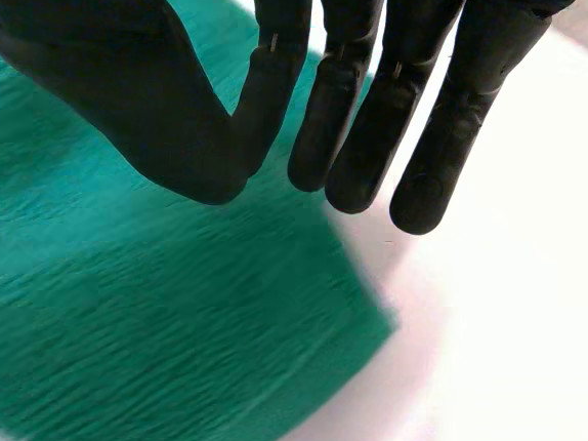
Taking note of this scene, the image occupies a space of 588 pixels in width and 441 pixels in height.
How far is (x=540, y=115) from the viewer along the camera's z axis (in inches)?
15.30

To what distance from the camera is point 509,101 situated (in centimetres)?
38.9

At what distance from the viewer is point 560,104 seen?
40.6 centimetres

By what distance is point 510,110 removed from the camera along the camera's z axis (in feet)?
1.25

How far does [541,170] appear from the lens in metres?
0.35

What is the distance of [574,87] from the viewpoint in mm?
424

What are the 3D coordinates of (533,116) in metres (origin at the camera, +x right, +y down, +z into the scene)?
(0.229, -0.100, 0.385)

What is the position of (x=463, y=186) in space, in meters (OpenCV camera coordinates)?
(0.135, -0.027, 0.322)

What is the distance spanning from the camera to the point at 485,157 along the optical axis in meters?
0.34

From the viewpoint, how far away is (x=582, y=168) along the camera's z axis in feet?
1.19

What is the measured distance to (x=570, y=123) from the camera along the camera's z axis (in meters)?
0.39
